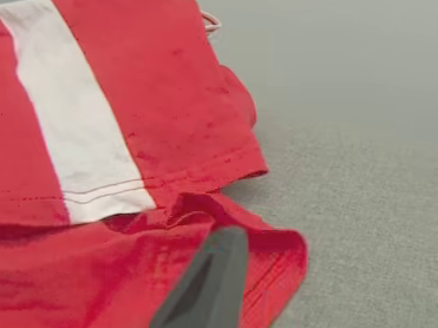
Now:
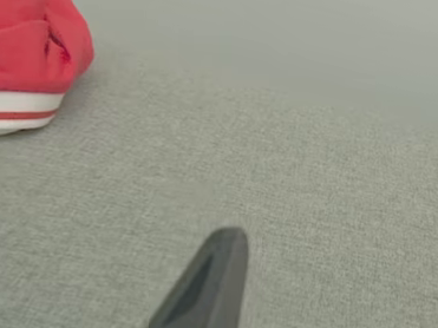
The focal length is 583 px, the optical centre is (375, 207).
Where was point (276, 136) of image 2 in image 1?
[409, 178]
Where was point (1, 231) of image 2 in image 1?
hidden
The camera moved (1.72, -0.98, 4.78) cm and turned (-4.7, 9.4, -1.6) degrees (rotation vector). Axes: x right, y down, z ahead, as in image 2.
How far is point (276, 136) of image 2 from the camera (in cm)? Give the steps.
Same point in image 1: (409, 178)
Lens distortion: small
Corrected for the turn = (409, 178) rotated by (4.7, -9.4, 1.6) degrees = (314, 129)
Parallax in x = 314 − 276 = 38 px
Pixels from centre = 314 − 375 = -61 px
Depth = (focal length × move right − pixels from centre × move ahead) / parallax = (583 × 1.72 − (-61) × 4.78) / 38 = (1002.76 − (-291.58)) / 38 = 1294.34 / 38 = 34.1 cm
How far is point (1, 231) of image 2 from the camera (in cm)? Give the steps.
Same point in image 1: hidden, so can't triangulate
Estimated depth ≈ 22.4 cm
